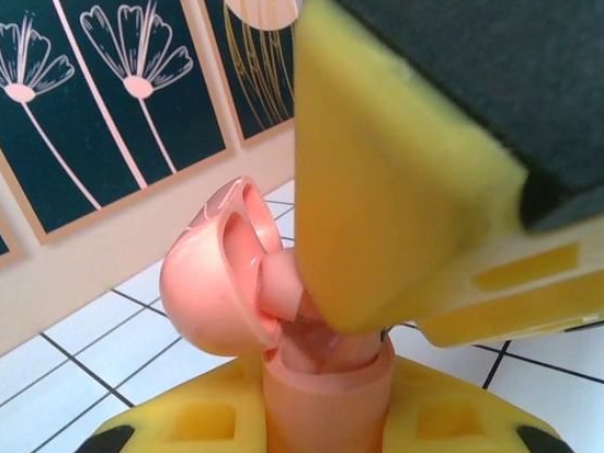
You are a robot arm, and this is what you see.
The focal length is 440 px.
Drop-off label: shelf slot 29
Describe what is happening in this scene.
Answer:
A glossy pink plastic object with a rounded, open top part is held between yellow gripper fingers. A large yellow and black part fills the upper right, close to the camera. Behind them are a white tiled surface and a wall with dark panels showing line-drawn flowers.
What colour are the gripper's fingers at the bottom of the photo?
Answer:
The gripper's fingers are yellow.
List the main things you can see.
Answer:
Pink plastic object, yellow gripper parts, white tiles, floral wall panels
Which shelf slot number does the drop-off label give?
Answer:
The label gives shelf slot 29.
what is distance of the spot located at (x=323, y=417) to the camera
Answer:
Its depth is about 7.0 cm.
